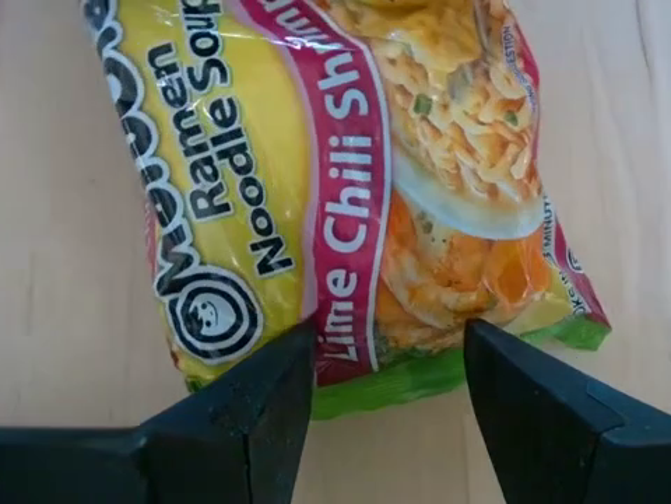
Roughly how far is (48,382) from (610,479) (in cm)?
14.0

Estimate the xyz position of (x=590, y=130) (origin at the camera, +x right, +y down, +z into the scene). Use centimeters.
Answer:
(8.4, -4.0, 14.6)

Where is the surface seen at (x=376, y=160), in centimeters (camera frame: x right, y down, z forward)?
(0.9, -1.9, 9.5)

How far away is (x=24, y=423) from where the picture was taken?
0.421 ft

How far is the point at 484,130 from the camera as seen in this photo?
99 mm

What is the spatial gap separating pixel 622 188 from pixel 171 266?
137 mm

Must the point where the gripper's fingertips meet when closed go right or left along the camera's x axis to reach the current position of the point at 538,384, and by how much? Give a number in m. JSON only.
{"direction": "right", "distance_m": 0.020}

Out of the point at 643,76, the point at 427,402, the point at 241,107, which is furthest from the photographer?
the point at 643,76

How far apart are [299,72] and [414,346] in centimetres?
6.5

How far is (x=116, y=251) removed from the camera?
0.139 metres

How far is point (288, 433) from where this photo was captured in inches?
3.15

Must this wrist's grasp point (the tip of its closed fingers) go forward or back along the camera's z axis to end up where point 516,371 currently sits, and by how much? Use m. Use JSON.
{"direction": "back", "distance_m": 0.031}

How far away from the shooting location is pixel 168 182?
0.096 metres

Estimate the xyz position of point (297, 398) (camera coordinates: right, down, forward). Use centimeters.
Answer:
(-0.7, 2.7, 8.5)

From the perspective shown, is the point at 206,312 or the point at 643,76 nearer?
the point at 206,312

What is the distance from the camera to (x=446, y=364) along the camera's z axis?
11.0cm

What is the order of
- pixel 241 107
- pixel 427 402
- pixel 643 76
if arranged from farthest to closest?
1. pixel 643 76
2. pixel 427 402
3. pixel 241 107

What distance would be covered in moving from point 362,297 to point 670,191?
0.376ft

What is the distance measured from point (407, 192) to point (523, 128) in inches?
1.27

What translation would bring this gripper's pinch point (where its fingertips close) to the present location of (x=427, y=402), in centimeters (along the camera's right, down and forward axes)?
(1.4, 2.3, 2.0)

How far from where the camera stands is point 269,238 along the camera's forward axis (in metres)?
0.097

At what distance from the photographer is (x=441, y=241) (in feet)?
0.321

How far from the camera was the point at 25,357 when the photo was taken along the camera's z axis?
0.132 meters

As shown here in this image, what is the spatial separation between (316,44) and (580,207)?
0.322ft

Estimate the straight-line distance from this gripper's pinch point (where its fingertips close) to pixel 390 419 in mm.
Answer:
34

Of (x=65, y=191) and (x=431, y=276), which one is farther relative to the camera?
(x=65, y=191)

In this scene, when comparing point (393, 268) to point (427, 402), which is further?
point (427, 402)
